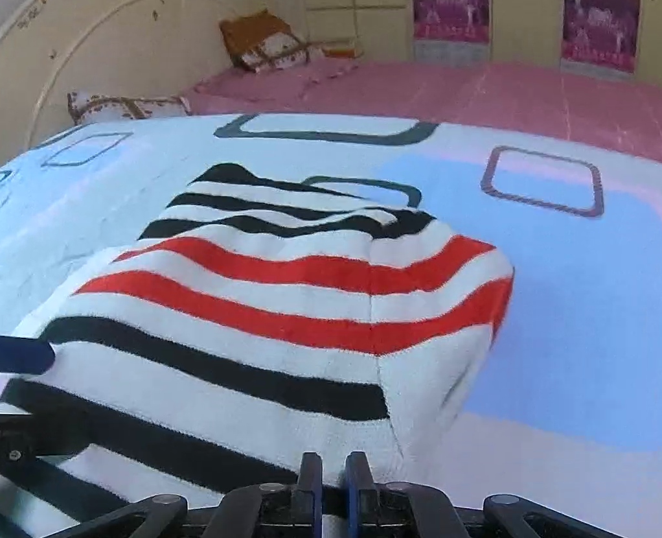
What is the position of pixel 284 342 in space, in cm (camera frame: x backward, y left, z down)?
(-17.6, 1.7, 2.7)

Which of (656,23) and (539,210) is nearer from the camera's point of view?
(539,210)

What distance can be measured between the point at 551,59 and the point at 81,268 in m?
2.37

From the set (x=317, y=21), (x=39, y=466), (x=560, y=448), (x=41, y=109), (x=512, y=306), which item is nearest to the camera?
(x=39, y=466)

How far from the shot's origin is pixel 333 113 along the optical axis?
139.2 cm

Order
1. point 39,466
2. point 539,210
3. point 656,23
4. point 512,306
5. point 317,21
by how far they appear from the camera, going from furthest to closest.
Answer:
1. point 317,21
2. point 656,23
3. point 539,210
4. point 512,306
5. point 39,466

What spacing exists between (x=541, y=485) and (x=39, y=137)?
124.6cm

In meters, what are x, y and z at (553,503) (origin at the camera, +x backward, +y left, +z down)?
(-0.151, -0.083, 0.084)

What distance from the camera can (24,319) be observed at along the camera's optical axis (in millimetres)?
271

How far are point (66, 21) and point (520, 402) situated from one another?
134.4 centimetres

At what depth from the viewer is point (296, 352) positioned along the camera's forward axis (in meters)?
0.17

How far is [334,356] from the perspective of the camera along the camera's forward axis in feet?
0.55

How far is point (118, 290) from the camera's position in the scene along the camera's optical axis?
210 millimetres

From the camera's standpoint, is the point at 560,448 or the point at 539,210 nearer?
the point at 560,448

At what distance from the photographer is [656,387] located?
0.19 metres

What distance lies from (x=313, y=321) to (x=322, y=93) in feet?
4.99

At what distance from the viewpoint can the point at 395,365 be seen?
162 millimetres

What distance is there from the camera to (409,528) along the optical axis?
0.08 m

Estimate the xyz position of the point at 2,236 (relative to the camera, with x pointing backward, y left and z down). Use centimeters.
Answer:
(-38.8, 31.2, -4.5)

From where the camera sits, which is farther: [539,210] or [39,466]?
[539,210]

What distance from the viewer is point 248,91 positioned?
5.075 feet

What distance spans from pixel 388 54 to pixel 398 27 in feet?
0.51

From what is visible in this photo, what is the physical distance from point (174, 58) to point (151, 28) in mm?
154
